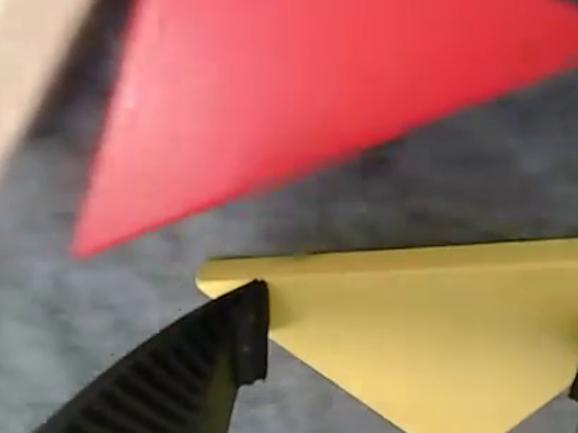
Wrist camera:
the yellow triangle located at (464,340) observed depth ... 0.125 metres
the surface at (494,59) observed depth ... 0.096 metres
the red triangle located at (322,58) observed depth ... 0.098 metres
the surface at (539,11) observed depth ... 0.093 metres
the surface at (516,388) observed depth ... 0.131 metres
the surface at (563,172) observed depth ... 0.111 metres
